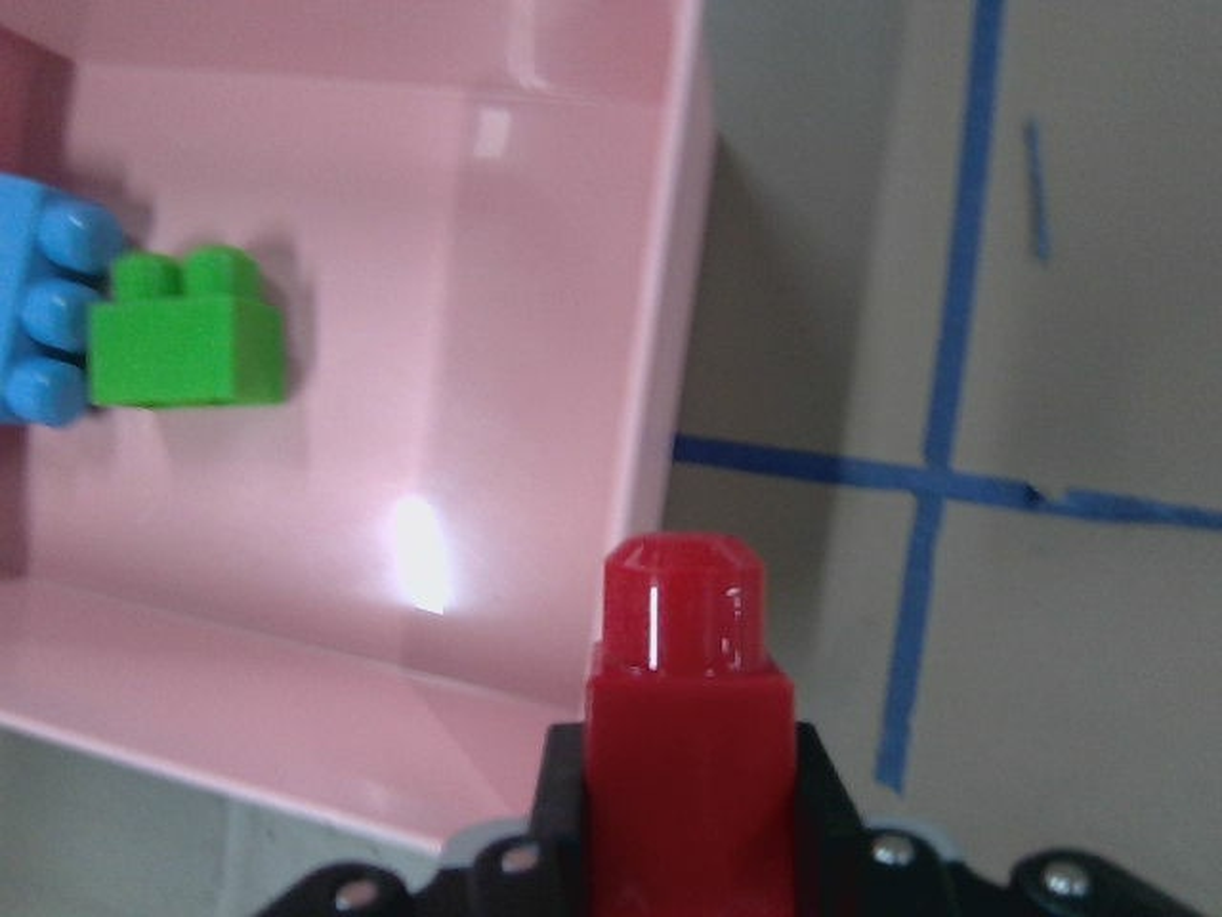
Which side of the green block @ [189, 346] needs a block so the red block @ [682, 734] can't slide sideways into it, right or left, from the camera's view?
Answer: right
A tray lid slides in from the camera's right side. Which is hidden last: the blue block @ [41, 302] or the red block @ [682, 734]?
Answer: the blue block
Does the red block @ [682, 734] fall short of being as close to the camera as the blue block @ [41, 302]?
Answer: no
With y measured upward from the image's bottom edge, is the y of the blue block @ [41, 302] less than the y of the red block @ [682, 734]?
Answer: no
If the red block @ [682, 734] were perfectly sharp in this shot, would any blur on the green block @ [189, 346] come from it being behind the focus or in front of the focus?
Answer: behind the focus
